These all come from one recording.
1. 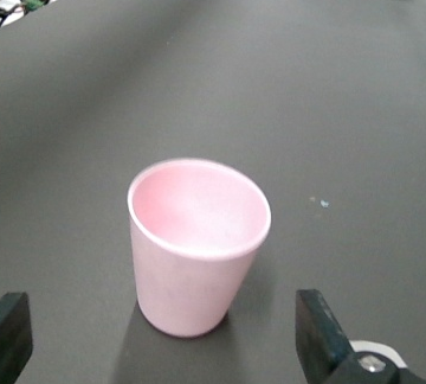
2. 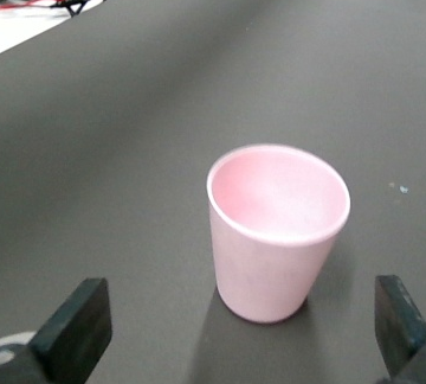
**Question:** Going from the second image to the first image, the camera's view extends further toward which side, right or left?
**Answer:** right

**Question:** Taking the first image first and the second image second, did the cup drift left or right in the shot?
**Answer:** right

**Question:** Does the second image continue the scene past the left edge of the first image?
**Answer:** yes

